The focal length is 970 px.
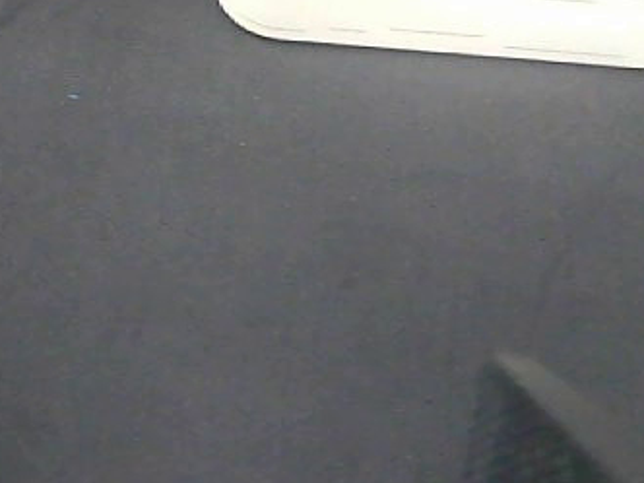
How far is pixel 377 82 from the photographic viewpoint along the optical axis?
0.415 meters

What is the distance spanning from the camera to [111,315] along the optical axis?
13.76 inches

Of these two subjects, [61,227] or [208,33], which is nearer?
[61,227]

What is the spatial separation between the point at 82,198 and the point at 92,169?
14 millimetres

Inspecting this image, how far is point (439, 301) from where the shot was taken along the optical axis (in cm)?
36.8

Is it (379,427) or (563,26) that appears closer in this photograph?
(379,427)

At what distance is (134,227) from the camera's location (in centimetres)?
36.8

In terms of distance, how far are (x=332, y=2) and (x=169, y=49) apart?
7.4 centimetres

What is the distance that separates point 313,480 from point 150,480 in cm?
5.4

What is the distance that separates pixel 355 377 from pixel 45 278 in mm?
119

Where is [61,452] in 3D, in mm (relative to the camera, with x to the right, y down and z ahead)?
(-87, 71, 324)

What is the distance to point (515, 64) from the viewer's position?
0.428 metres

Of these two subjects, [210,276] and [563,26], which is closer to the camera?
[210,276]

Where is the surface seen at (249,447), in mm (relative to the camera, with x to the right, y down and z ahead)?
(-25, 69, 333)

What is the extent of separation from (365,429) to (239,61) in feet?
0.545

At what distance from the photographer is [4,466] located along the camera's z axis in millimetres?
320

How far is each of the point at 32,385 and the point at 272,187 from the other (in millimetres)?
120

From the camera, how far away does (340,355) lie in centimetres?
35.3

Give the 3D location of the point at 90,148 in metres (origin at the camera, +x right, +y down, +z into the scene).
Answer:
(-0.093, -0.037, 0.383)

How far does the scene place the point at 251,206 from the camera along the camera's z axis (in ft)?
1.242

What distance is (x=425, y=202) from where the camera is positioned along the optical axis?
1.274 ft
